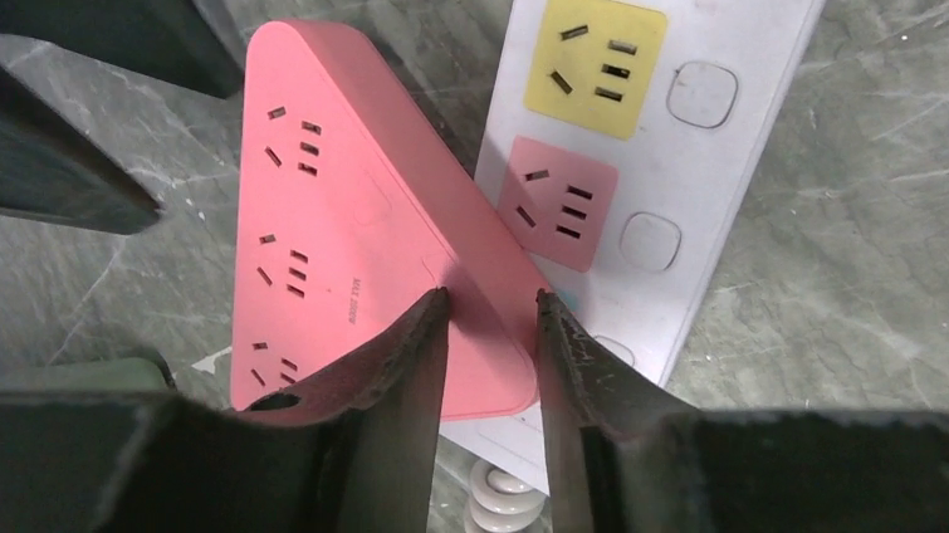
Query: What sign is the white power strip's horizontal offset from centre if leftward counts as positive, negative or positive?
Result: negative
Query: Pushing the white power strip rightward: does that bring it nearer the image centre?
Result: no
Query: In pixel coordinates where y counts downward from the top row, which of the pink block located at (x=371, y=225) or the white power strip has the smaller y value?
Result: the white power strip
